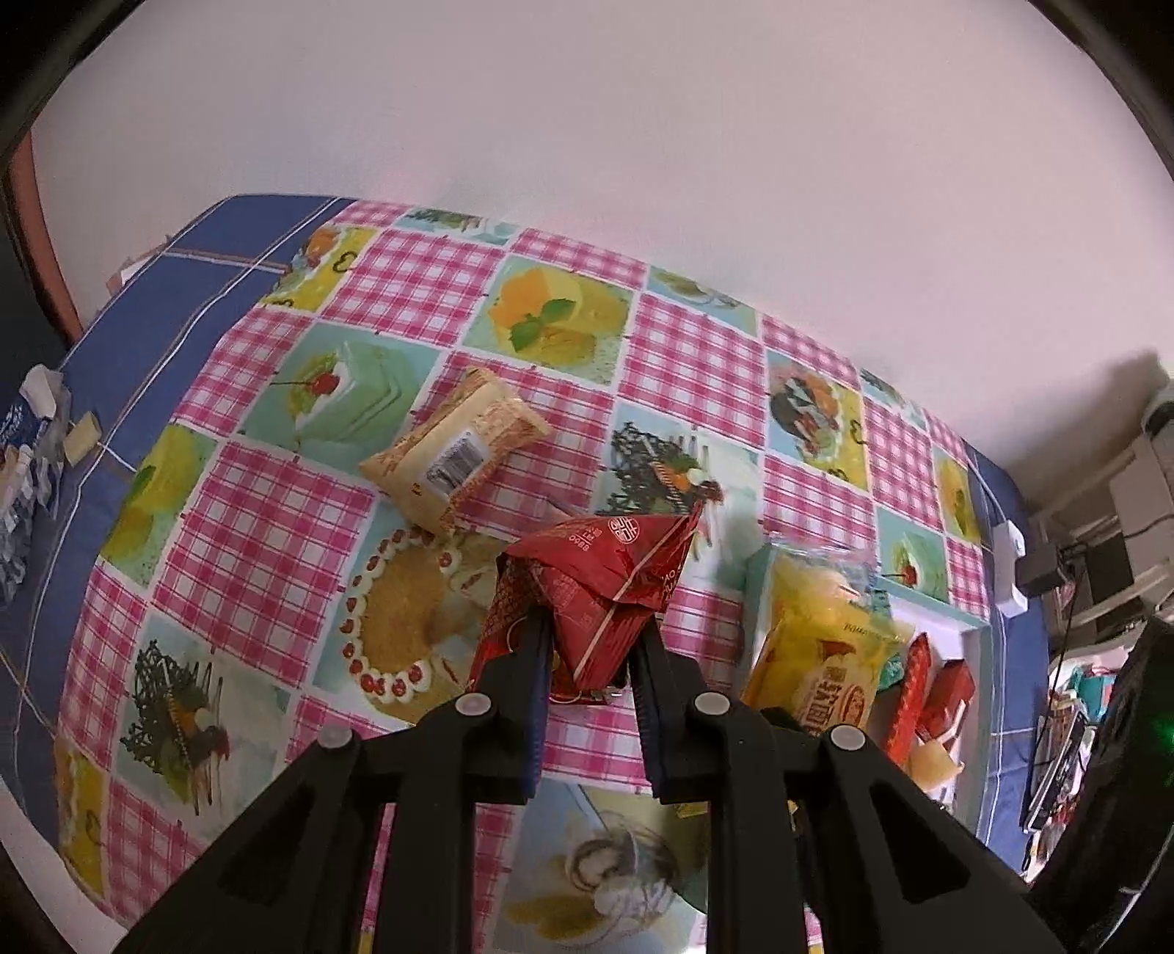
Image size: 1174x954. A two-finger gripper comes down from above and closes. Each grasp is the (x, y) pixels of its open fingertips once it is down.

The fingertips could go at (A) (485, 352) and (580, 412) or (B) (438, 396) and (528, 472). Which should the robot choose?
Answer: B

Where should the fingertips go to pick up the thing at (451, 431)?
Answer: [[420, 418], [508, 489]]

